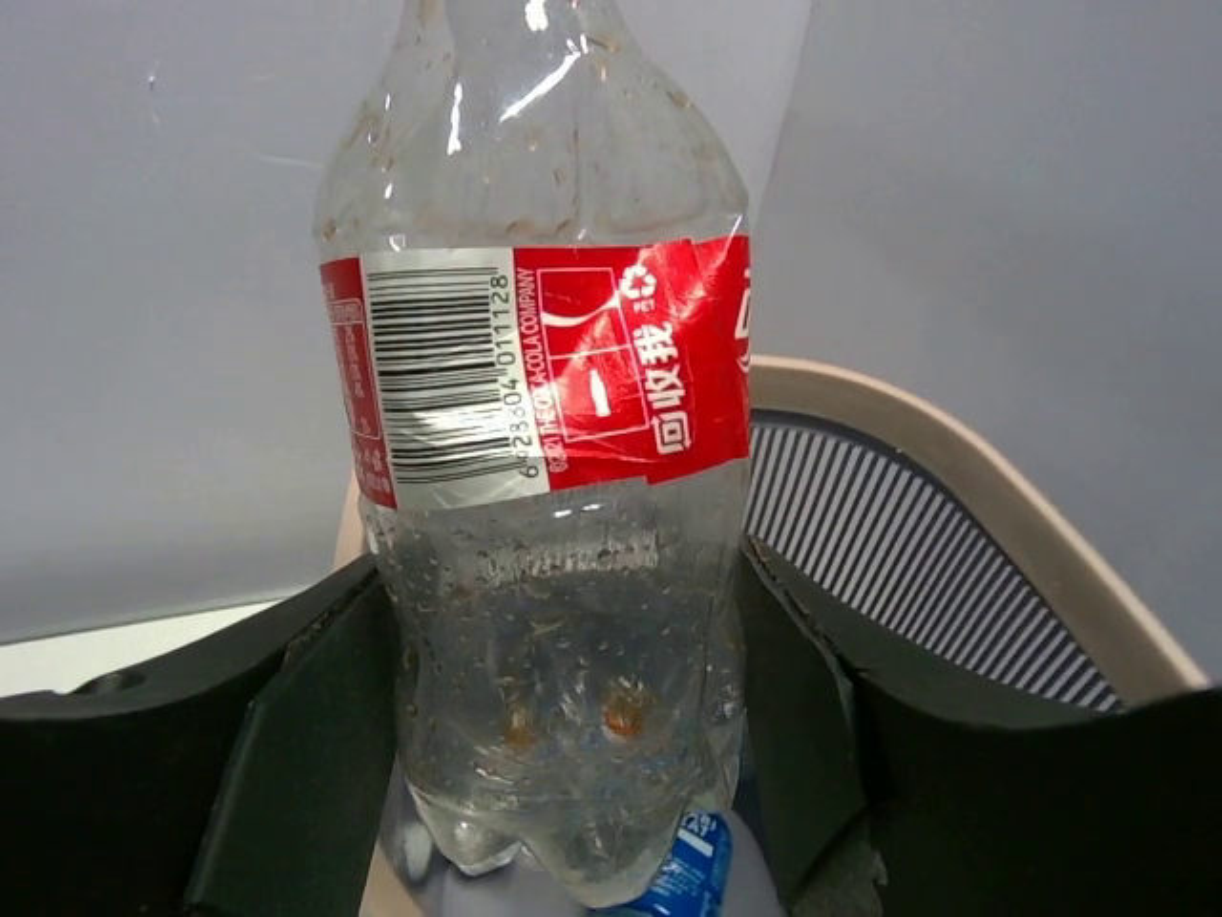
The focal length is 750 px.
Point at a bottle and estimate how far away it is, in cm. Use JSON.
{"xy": [531, 224], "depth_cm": 11.4}
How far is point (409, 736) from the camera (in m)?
0.13
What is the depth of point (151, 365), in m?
0.50
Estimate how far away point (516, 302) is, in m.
0.11
